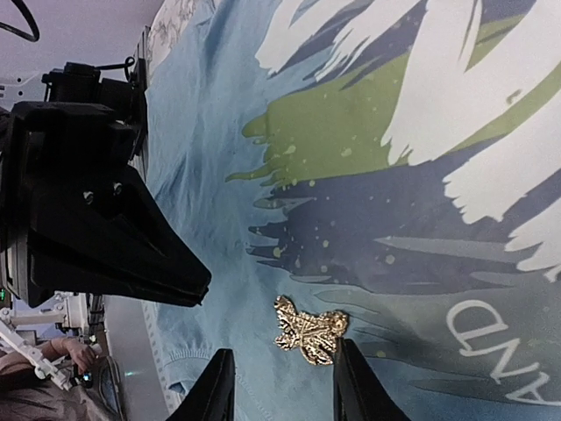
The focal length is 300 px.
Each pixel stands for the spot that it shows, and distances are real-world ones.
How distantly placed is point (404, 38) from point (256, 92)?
0.092 m

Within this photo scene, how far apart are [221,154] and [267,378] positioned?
5.38 inches

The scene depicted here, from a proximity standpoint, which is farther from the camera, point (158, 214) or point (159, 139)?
point (159, 139)

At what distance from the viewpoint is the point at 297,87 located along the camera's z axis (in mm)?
139

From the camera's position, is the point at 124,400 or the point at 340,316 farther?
the point at 124,400

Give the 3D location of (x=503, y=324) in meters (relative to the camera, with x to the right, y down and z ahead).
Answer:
(0.066, 0.034, 0.065)

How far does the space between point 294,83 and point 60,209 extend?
0.119 m

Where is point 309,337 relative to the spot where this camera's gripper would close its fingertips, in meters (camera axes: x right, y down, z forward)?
(0.015, 0.004, 0.029)

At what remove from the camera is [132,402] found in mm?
423

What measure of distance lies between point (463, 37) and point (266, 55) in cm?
11.2

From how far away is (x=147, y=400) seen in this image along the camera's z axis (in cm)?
34.0

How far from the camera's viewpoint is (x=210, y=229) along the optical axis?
0.194 metres

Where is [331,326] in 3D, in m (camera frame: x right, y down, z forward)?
(0.024, 0.048, 0.114)

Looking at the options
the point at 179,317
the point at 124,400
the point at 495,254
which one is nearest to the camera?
the point at 495,254

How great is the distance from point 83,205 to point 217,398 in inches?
3.45

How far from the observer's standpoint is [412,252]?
91mm

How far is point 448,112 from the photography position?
8.3 centimetres

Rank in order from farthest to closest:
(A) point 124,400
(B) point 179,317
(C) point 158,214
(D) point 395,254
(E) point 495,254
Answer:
(A) point 124,400, (B) point 179,317, (C) point 158,214, (D) point 395,254, (E) point 495,254

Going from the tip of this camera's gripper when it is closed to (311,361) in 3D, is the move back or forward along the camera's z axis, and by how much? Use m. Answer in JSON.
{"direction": "forward", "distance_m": 0.026}

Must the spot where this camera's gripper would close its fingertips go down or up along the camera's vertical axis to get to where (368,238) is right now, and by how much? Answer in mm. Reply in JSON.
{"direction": "up", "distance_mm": 41}

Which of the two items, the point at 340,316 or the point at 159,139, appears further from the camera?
the point at 159,139

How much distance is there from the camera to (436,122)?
0.087m

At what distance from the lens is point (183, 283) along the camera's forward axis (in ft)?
0.386

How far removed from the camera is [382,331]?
0.316ft

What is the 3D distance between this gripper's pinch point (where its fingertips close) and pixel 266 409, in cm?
7.1

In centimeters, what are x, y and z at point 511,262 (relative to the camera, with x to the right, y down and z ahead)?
(6.7, 1.5, 6.6)

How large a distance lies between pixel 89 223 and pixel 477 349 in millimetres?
140
